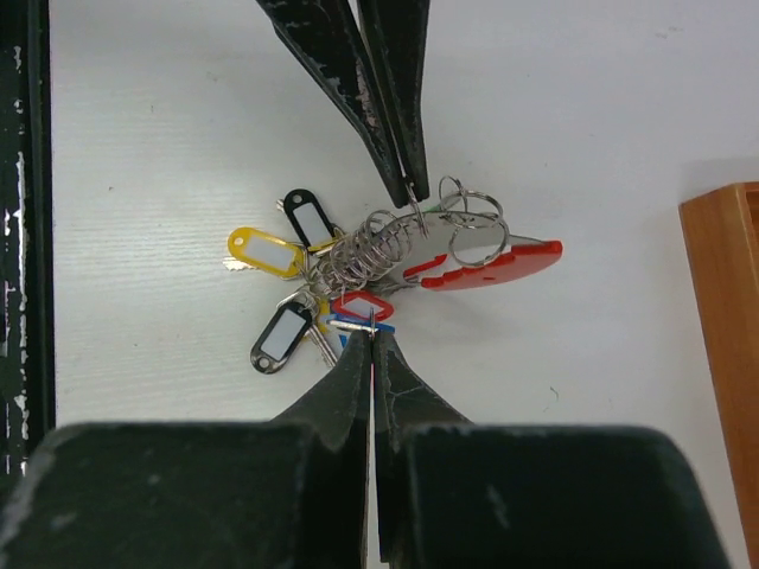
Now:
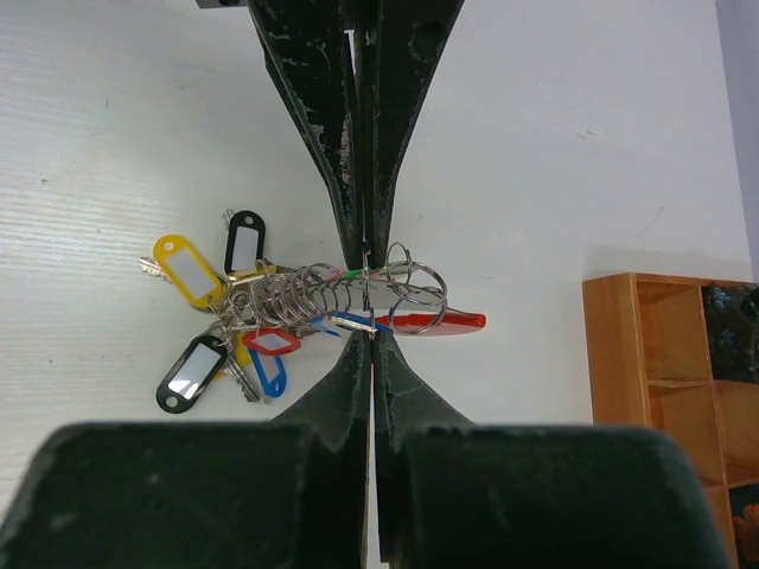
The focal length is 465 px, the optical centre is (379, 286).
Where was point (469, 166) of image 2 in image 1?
[520, 98]
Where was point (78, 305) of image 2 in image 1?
[152, 293]
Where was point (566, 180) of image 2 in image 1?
[645, 92]
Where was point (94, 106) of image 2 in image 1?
[142, 113]
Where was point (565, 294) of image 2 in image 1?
[656, 222]
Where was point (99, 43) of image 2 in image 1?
[139, 55]
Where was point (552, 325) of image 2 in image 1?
[642, 259]
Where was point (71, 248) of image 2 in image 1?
[140, 243]
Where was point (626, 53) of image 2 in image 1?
out of view
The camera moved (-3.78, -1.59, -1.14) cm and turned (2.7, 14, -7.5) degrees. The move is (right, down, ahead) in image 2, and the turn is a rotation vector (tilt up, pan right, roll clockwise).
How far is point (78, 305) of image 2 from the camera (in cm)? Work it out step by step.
In image 1: (152, 293)
Lens distortion: small
With the camera's turn undone = (152, 293) rotated by (-2.7, -14, 7.5) degrees = (-12, 275)
Parallax in x = -12 - 78 = -90 px
Pixels from centre = -12 - 379 = -391 px
Depth = (focal length * move right - pixels from centre * move ahead) / parallax = (465 * (-3.78) - (-391) * (-1.14)) / (-90) = (-1757.7 - 445.74) / (-90) = -2203.44 / (-90) = 24.5 cm
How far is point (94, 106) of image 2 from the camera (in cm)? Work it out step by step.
In image 1: (142, 113)
Lens distortion: small
With the camera's turn undone = (142, 113) rotated by (-2.7, -14, 7.5) degrees = (11, 69)
Parallax in x = 11 - 94 = -83 px
Pixels from centre = 11 - 379 = -368 px
Depth = (focal length * move right - pixels from centre * move ahead) / parallax = (465 * (-3.78) - (-368) * (-1.14)) / (-83) = (-1757.7 - 419.52) / (-83) = -2177.22 / (-83) = 26.2 cm
